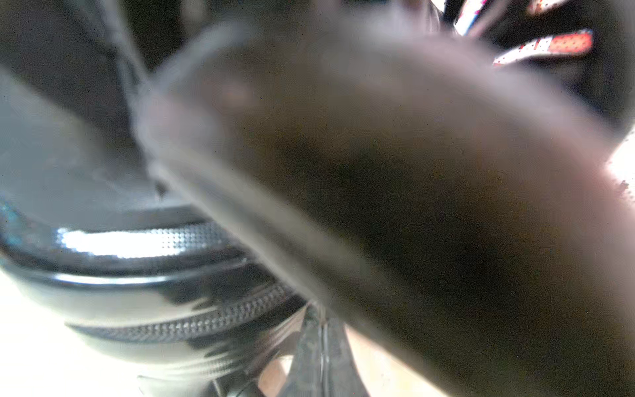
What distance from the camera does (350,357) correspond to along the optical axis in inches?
2.67

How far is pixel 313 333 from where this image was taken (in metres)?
0.076

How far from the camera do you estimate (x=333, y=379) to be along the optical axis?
61mm

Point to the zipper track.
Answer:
(206, 321)

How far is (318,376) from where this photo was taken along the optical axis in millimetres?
65

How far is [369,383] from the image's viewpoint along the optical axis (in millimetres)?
155
